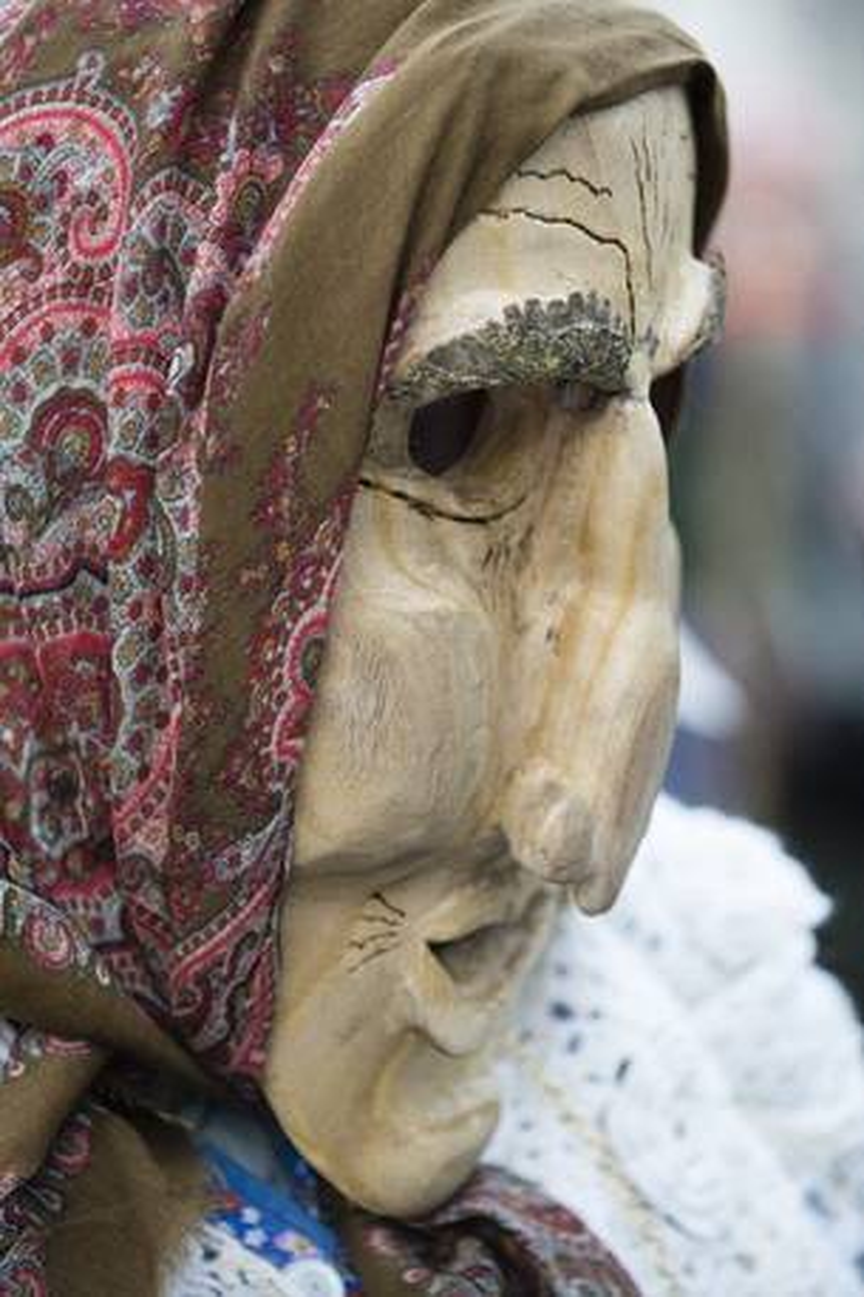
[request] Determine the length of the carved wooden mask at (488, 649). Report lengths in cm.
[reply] roughly 24.0 centimeters
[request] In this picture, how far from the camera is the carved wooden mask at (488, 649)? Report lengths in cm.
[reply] roughly 74.5 centimeters
